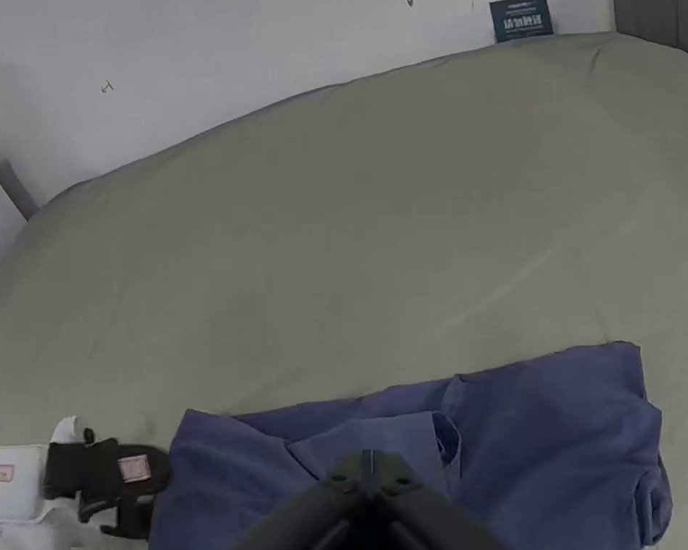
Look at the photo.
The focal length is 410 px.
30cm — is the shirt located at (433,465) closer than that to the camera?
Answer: yes
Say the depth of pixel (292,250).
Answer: 53.0cm
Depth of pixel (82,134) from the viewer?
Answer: 122.4cm
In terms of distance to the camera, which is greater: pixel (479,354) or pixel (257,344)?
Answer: pixel (257,344)
